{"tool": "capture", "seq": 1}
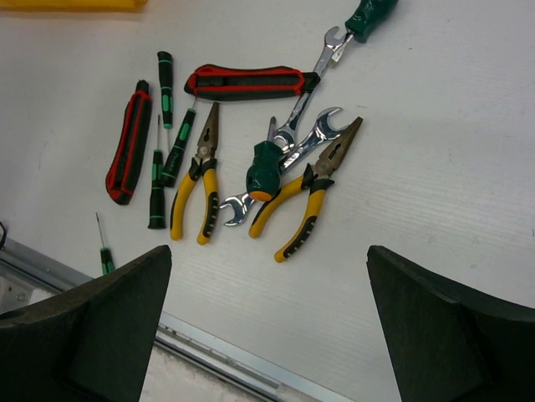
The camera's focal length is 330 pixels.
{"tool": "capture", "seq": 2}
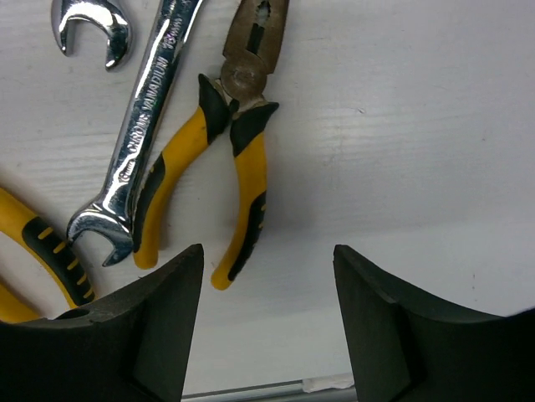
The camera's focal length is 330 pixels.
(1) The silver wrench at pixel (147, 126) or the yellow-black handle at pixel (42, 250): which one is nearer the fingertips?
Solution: the silver wrench
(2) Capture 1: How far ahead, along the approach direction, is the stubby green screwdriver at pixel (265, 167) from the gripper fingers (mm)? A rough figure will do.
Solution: roughly 156 mm
